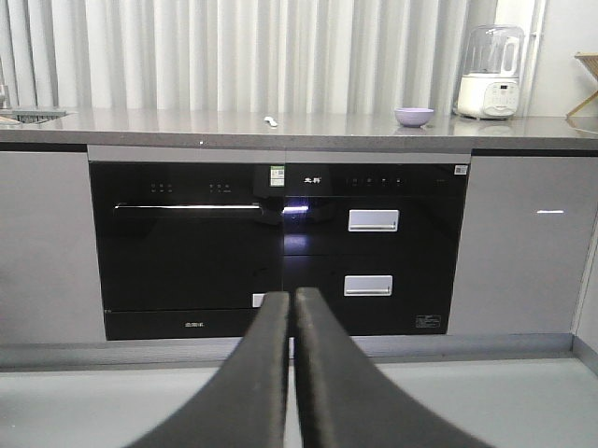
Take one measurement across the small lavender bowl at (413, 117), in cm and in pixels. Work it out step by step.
Actual span ~ 11.7 cm
Edge pixels: (395, 117), (431, 117)
Apparent span = 431 - 395 = 36 px
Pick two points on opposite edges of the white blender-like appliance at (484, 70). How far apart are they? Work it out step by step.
Actual span ~ 22.4 cm
Edge pixels: (463, 69), (520, 74)
Apparent span = sqrt((520 - 463)**2 + (74 - 69)**2) = 57 px
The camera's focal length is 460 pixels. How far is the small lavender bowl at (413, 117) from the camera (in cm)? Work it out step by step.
Depth = focal length * actual span / apparent span = 460 * 11.7 / 36 = 149.5 cm
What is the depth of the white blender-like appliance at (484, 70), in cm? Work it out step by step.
Depth = focal length * actual span / apparent span = 460 * 22.4 / 57 = 180.8 cm
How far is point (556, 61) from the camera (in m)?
2.008
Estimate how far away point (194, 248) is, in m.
1.489
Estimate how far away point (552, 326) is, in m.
1.690
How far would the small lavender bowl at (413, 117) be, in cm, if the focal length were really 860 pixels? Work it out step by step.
Depth = focal length * actual span / apparent span = 860 * 11.7 / 36 = 279.5 cm
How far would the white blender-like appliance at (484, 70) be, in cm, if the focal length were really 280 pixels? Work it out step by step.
Depth = focal length * actual span / apparent span = 280 * 22.4 / 57 = 110.0 cm
